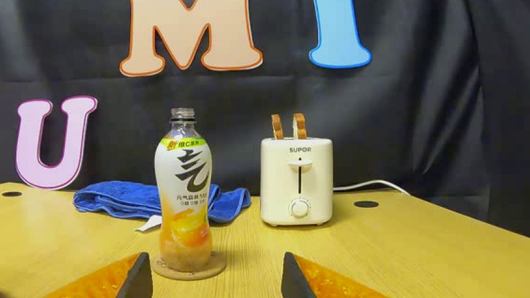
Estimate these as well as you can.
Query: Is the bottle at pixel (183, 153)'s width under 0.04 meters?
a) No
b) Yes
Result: a) No
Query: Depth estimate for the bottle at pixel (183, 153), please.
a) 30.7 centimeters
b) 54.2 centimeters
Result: a) 30.7 centimeters
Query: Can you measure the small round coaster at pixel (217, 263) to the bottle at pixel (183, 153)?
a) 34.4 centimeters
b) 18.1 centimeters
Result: b) 18.1 centimeters
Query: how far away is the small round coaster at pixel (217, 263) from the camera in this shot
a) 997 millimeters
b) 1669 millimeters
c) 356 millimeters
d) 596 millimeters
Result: c) 356 millimeters
